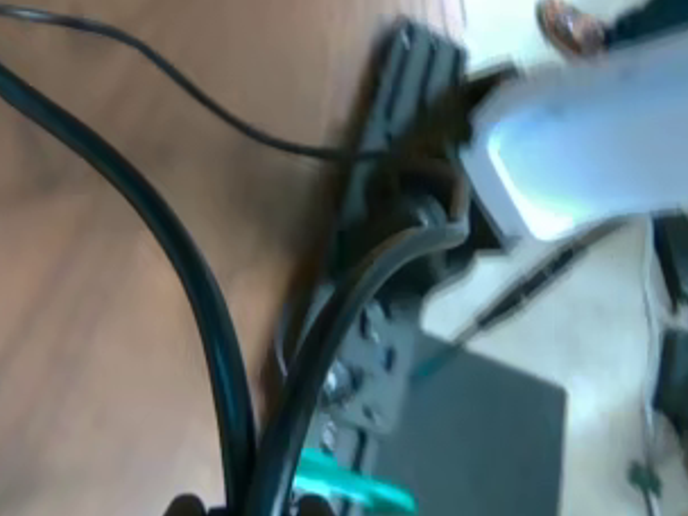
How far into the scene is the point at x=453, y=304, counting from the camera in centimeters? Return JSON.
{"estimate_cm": 54.3}
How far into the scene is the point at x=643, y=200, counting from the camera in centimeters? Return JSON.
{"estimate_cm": 27.8}
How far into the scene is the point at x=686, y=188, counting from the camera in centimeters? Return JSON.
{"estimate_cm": 26.5}
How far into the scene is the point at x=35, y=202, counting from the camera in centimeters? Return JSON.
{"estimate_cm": 40.6}
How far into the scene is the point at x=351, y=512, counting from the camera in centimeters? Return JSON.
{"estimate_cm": 41.1}
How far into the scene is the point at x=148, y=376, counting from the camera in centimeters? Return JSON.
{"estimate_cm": 40.2}
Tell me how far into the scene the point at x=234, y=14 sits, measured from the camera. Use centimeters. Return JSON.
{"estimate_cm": 51.0}
